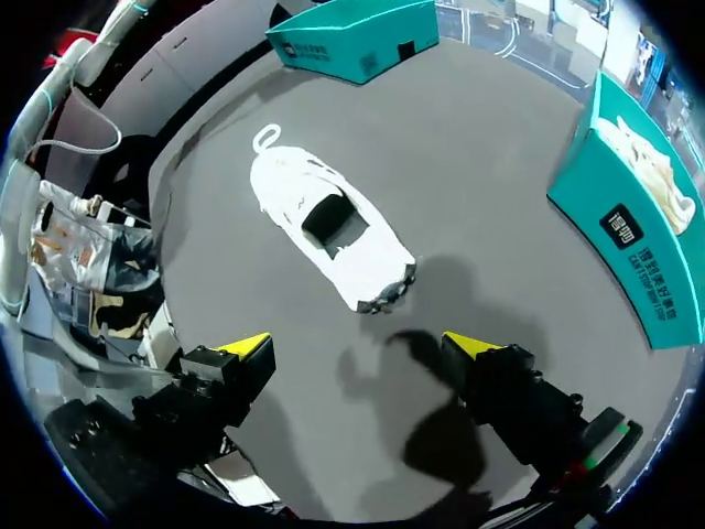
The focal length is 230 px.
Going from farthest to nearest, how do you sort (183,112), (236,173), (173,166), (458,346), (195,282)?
(183,112) → (173,166) → (236,173) → (195,282) → (458,346)

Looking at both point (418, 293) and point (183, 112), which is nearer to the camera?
point (418, 293)

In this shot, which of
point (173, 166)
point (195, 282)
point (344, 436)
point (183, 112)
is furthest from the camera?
point (183, 112)

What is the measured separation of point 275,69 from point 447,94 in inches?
21.63

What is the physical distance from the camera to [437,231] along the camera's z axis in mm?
273

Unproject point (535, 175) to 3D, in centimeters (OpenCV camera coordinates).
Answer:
(26.1, -11.4, 25.5)

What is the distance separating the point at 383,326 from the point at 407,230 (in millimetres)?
119

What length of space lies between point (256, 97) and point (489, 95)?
1.897 ft

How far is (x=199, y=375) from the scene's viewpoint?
0.062 m

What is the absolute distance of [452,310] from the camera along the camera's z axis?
242 mm

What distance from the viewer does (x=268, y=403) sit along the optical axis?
0.258 metres

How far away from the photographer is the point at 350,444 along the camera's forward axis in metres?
0.218

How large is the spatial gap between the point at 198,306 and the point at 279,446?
26.9 centimetres

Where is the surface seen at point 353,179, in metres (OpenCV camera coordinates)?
(-0.007, -0.108, 0.327)

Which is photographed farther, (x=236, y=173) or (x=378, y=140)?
(x=236, y=173)

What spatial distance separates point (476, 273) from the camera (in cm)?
24.6

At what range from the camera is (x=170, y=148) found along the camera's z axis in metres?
0.603

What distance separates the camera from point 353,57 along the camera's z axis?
1.083 ft

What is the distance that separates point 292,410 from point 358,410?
91 millimetres

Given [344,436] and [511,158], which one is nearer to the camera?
[344,436]

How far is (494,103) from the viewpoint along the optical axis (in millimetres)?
307

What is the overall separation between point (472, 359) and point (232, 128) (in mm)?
649

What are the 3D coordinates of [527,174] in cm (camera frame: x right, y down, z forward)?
(24.5, -11.4, 25.9)
